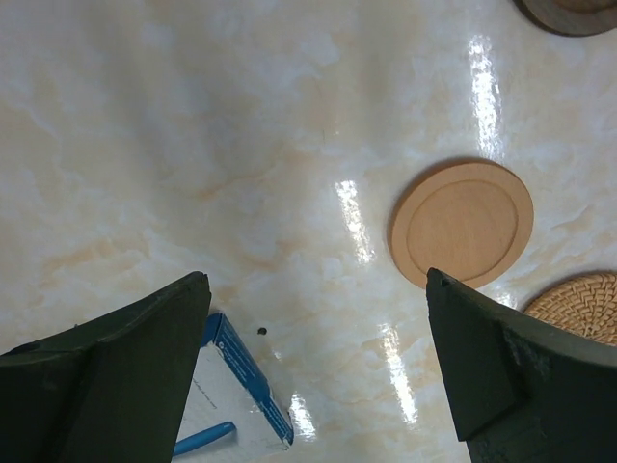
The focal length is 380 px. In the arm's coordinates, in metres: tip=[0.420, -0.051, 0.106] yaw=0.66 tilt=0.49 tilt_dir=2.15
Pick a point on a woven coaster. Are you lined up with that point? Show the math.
Woven coaster: pixel (579, 306)
Spot straight below the gripper: (311, 210)
Offset right in the picture ≈ 0.189 m
Offset up in the picture ≈ -0.075 m
Picture right, in the arm's axes = (cos(yaw), sin(yaw)) = (cos(0.66), sin(0.66)) = (0.790, 0.613)
Picture up, in the arm's axes = (-sin(yaw), cos(yaw)) = (-0.613, 0.790)
Move = offset right * picture right + offset up * picture up = 0.189 * (0.790, 0.613) + (-0.075) * (-0.613, 0.790) = (0.195, 0.057) m
Goal = tip + move = (0.420, -0.051) + (0.195, 0.057) = (0.615, 0.006) m
Distance to move = sqrt(0.195^2 + 0.057^2) = 0.203 m
Lined up (within 0.02 m)? 0.203 >= 0.02, so no
